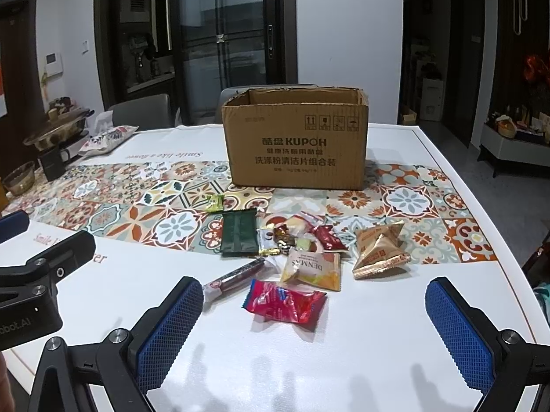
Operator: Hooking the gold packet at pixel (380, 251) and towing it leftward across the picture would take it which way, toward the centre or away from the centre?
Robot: Toward the centre
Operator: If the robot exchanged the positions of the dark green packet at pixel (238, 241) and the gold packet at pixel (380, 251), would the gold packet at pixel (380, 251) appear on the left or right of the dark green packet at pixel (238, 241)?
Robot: Left
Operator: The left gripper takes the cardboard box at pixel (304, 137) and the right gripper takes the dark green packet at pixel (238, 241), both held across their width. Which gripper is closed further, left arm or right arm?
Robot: Right arm
